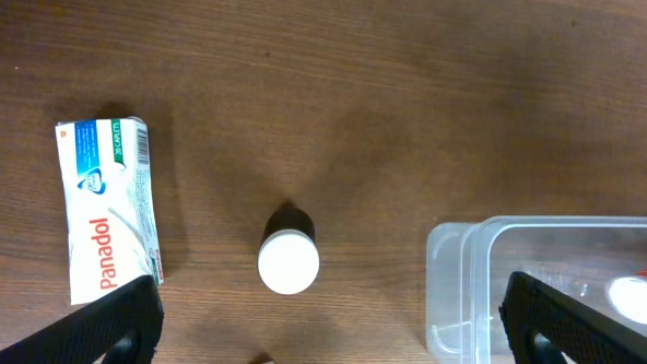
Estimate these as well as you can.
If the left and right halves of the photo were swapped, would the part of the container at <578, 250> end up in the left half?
yes
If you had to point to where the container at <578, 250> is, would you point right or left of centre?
right
